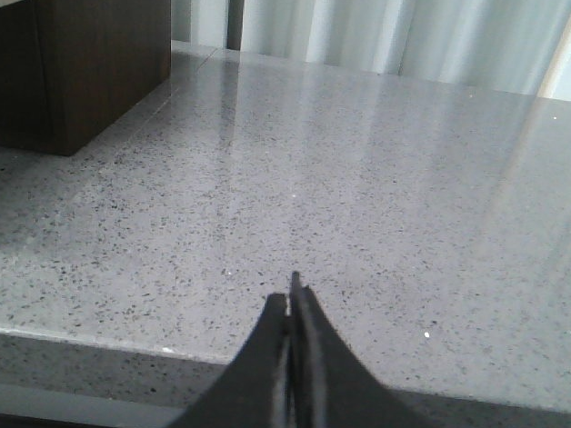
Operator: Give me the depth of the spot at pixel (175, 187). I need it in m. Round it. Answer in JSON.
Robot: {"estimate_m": 0.33}
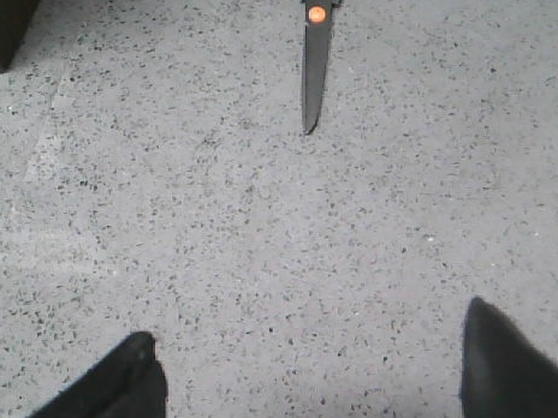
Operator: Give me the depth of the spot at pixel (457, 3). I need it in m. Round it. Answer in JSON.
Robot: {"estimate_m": 0.36}
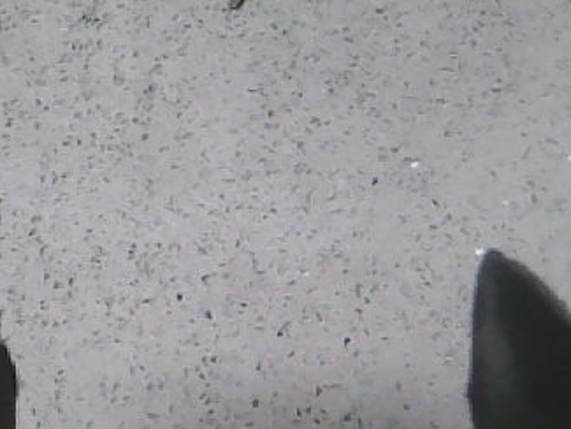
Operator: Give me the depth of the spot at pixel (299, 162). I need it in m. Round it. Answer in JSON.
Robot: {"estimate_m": 0.28}
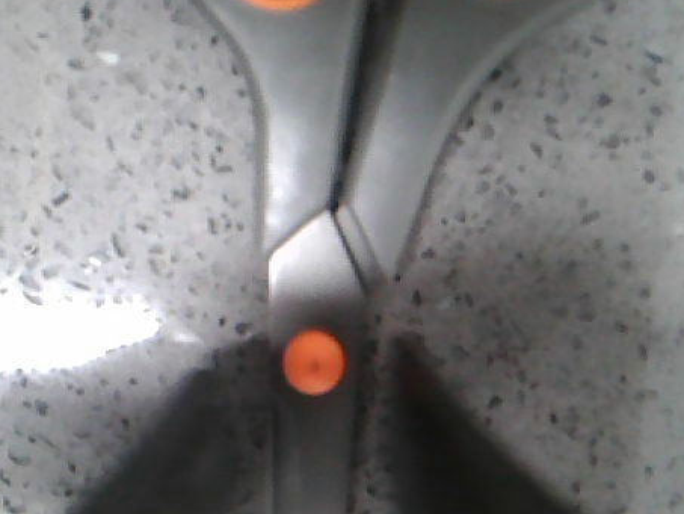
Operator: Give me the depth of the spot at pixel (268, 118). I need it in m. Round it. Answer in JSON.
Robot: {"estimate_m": 0.11}
